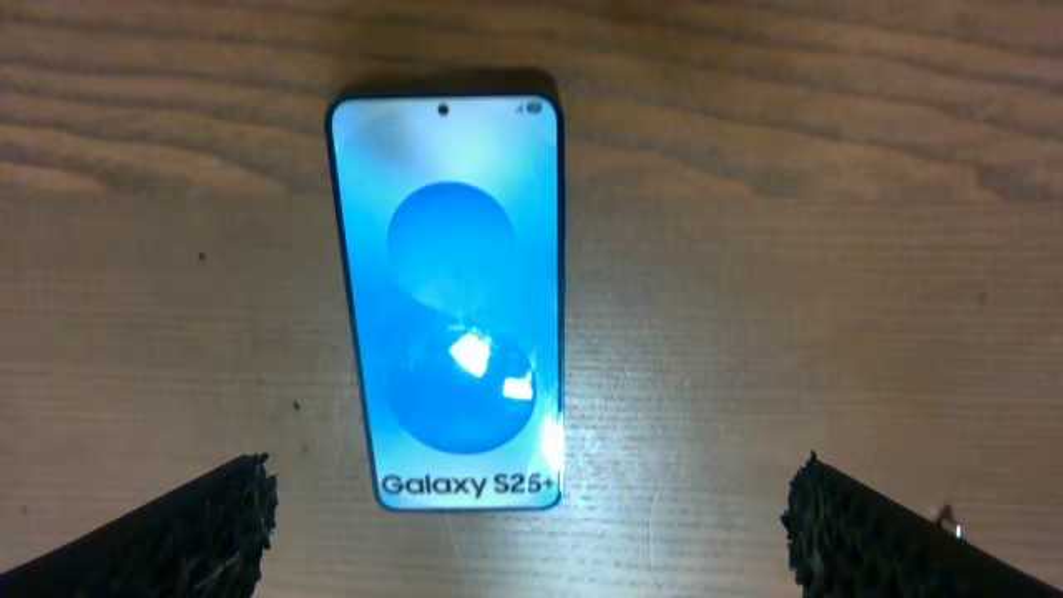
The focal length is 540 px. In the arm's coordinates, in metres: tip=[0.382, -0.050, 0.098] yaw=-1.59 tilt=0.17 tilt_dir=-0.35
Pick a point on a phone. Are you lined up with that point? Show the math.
Phone: at (444, 150)
Going straight down, the gripper lands at: (517, 315)
Gap right in the image ≈ -0.023 m
Gap up in the image ≈ 0.056 m
Image right, in the arm's axes = (cos(yaw), sin(yaw)) = (cos(-1.59), sin(-1.59)) = (-0.019, -1.000)
Image up, in the arm's axes = (-sin(yaw), cos(yaw)) = (1.000, -0.019)
Move = gap right × image right + gap up × image up = -0.023 × (-0.019, -1.000) + 0.056 × (1.000, -0.019) = (0.056, 0.022) m
Target = tip + move = (0.382, -0.050) + (0.056, 0.022) = (0.438, -0.028) m
Distance to move = √(0.056² + 0.022²) = 0.060 m
Lined up (within 0.02 m)? 0.060 ≥ 0.02, so no
